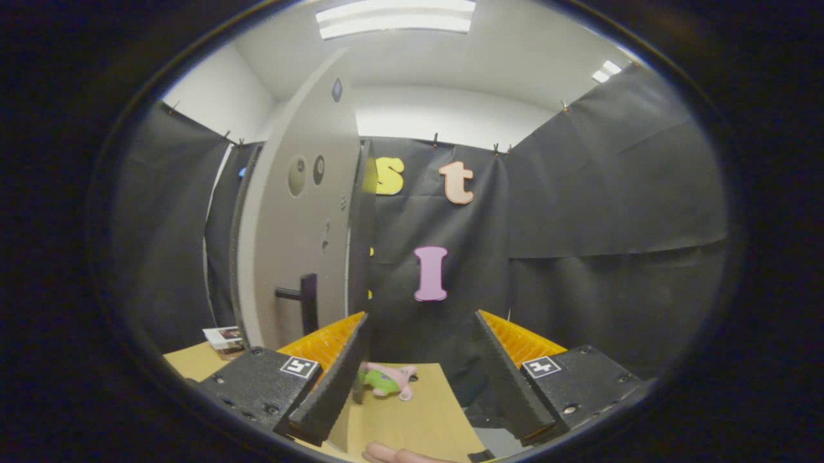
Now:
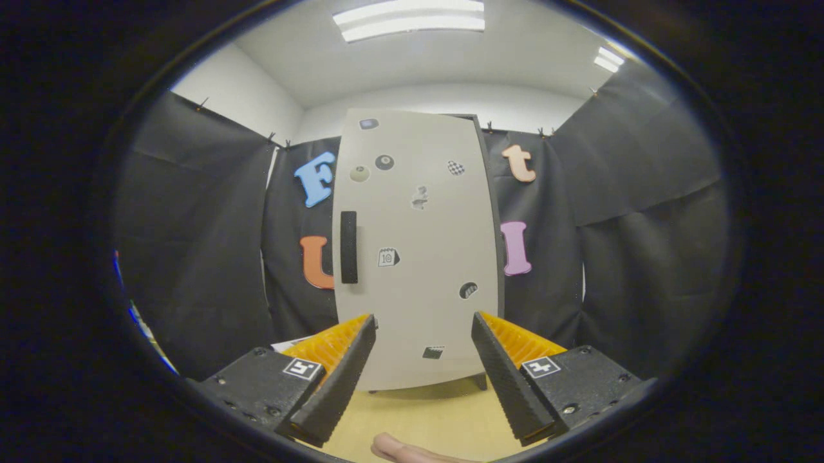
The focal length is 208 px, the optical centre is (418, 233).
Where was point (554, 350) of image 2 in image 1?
on the gripper
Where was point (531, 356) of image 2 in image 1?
on the gripper
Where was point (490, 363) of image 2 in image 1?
on the gripper
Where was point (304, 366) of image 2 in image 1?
on the gripper
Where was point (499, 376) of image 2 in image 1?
on the gripper
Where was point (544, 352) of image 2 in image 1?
on the gripper
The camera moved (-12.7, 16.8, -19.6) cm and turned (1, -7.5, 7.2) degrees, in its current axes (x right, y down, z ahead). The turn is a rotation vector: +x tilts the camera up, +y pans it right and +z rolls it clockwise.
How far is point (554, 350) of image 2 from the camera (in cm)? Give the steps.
Same point in image 1: it moves with the camera, so can't triangulate
Depth ≈ 7.2 cm
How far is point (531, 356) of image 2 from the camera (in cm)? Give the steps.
Same point in image 1: it moves with the camera, so can't triangulate
Depth ≈ 7.7 cm
